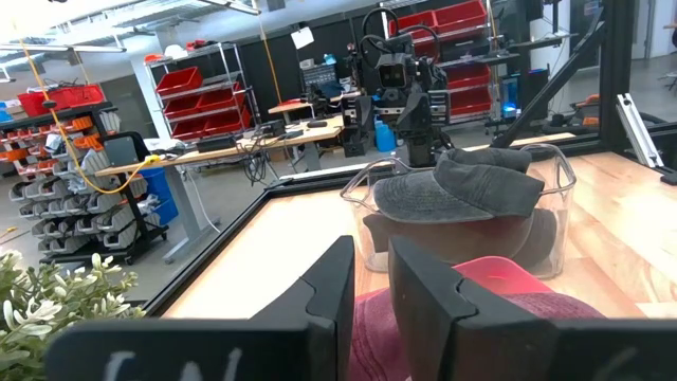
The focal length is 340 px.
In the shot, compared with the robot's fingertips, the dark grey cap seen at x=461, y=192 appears higher.
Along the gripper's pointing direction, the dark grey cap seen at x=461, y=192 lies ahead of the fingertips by 25 centimeters.
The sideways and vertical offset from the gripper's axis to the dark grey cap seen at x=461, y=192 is 12 centimeters to the right and 7 centimeters down.
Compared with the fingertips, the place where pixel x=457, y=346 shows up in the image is lower.
